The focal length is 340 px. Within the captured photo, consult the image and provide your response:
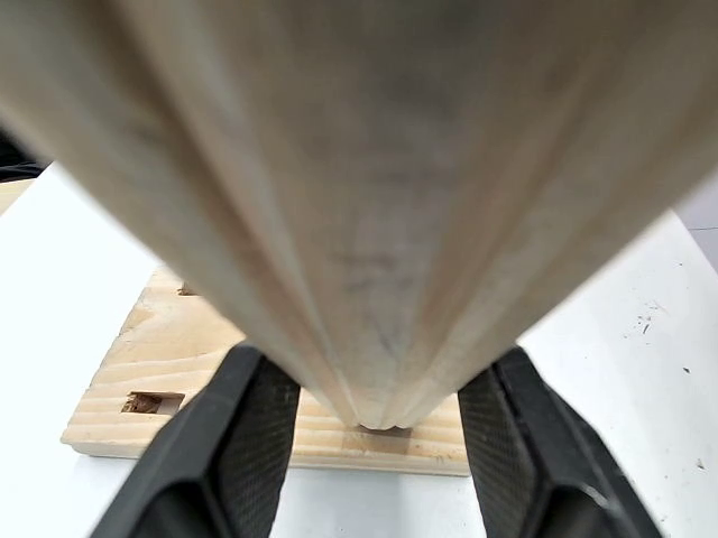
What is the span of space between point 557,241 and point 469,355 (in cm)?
2.8

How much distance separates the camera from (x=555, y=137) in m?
0.034

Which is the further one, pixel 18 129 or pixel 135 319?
pixel 135 319

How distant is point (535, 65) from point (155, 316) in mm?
194

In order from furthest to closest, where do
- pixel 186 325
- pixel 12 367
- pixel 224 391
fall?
pixel 12 367
pixel 186 325
pixel 224 391

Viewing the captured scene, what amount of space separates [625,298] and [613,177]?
0.240 meters

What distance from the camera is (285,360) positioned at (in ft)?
0.221

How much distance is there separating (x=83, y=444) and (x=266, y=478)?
0.144m

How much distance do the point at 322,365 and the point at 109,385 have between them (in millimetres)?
145

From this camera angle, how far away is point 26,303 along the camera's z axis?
0.258 meters

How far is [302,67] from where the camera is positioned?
32 mm

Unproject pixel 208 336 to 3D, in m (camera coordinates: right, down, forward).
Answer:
(-0.079, 0.021, 0.166)

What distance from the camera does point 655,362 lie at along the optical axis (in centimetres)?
20.0

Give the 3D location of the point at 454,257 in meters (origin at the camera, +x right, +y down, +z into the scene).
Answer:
(0.011, -0.005, 0.045)

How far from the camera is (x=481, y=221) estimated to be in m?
0.041

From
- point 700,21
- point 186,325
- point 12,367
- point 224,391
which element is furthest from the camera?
point 12,367

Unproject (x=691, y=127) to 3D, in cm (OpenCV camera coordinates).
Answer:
(3.2, -1.7, 3.3)

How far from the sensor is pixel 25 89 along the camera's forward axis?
33 mm

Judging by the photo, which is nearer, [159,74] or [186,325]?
[159,74]

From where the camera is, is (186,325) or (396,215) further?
(186,325)

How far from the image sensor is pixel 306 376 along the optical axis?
73mm

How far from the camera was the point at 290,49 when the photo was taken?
0.032 metres

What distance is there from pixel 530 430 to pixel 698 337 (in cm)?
23.3
